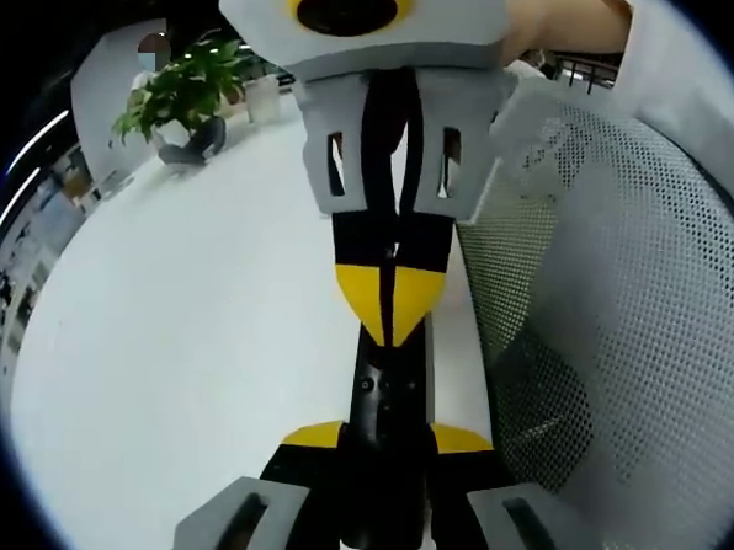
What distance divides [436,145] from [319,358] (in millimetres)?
138

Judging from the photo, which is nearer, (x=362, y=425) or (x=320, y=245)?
(x=362, y=425)

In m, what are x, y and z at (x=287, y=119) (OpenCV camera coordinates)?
(-0.216, -0.410, 0.578)

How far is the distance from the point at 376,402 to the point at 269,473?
0.259 ft

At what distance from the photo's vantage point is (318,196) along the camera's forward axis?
11.2cm

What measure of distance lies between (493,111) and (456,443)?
12.5 cm

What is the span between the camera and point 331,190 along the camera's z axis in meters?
0.11

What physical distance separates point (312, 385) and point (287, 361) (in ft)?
0.08

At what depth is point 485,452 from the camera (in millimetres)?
71

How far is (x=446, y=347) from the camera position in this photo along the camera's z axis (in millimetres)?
158

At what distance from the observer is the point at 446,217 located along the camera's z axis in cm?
10.1

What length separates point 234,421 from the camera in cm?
13.2

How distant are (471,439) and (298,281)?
16.6 cm

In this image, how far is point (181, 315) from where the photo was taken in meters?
0.19

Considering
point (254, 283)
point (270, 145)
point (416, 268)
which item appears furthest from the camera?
point (270, 145)

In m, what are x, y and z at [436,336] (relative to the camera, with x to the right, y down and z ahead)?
(0.046, 0.040, 0.164)

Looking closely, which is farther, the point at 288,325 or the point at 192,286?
the point at 192,286

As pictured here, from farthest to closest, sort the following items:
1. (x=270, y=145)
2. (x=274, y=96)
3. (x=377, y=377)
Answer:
(x=274, y=96), (x=270, y=145), (x=377, y=377)

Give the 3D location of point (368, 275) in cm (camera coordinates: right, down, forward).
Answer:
(0.1, 0.0, 12.1)

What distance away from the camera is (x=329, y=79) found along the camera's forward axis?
0.09m

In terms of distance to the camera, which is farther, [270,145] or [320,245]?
[270,145]

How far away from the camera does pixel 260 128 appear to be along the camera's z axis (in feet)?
1.83

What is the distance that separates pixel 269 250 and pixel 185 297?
0.10m
